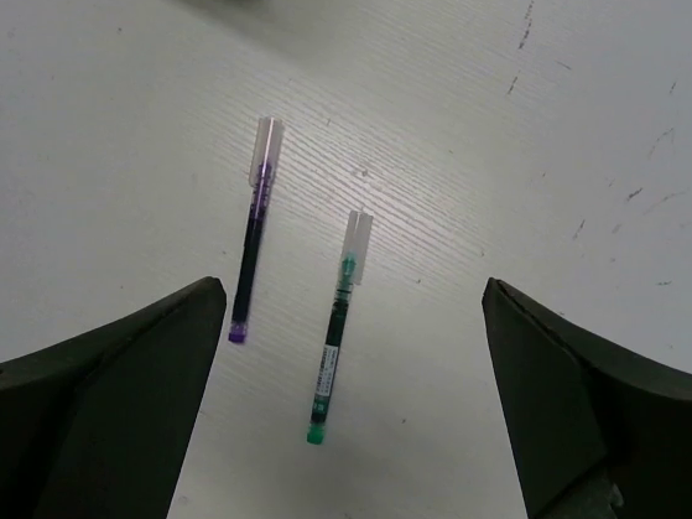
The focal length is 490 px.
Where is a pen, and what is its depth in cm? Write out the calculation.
Position in the image: (358, 228)
Endpoints: (316, 444), (361, 213)
Span in the image = sqrt((361 - 316)**2 + (444 - 213)**2) = 235 px
Actual span ~ 14.3 cm
Depth = focal length * actual span / span in the image = 490 * 14.3 / 235 = 29.8 cm
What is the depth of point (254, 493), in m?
0.290
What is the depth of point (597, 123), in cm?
32.0
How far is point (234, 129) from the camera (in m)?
0.313
